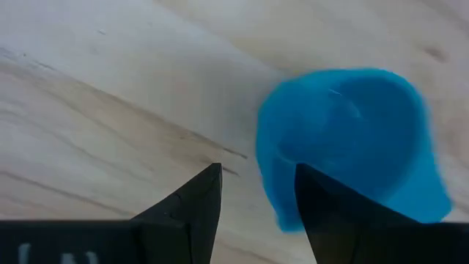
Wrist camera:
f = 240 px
Can you tell me how I should move the hand, sideways, vertically and forward or back, to get to the light blue cup @ (342, 124)? [inches] Right 1.7 in, then up 0.7 in, then forward 0.8 in
